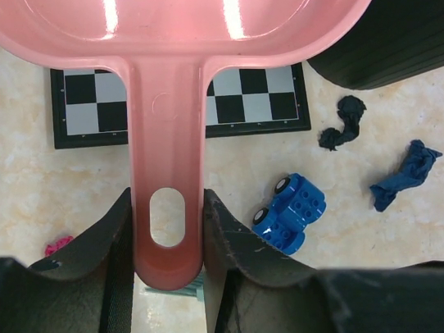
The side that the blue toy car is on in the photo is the right.
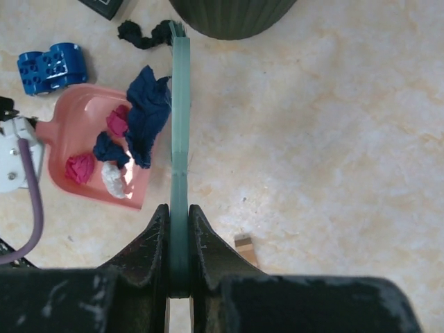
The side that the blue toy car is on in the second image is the left.
